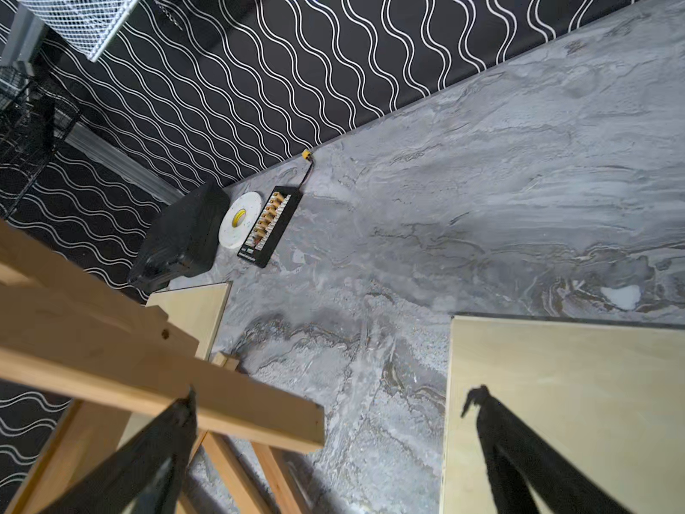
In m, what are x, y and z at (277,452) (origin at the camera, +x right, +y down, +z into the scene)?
(-0.068, 0.189, 0.301)

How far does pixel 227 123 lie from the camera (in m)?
0.593

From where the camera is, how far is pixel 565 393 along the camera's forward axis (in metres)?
0.215

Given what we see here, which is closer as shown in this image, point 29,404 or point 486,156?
point 486,156

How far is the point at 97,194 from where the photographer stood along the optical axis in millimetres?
671

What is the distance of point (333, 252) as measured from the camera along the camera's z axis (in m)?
0.412

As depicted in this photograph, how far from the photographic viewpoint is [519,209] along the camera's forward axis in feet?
0.966

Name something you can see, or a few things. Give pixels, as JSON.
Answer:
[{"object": "easel slat", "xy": [251, 413]}]

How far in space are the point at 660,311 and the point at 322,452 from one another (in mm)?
301

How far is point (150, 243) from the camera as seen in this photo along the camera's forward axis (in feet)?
2.134

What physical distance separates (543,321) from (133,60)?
2.381 ft

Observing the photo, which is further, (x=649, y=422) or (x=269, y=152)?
(x=269, y=152)

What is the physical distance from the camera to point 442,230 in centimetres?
33.3

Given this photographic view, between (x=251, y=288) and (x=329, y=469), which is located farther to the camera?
(x=251, y=288)

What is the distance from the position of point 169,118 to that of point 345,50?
41.2 cm

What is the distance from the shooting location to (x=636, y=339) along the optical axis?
0.682 ft

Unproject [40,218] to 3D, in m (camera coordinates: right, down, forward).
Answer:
(-0.630, -0.074, 0.583)
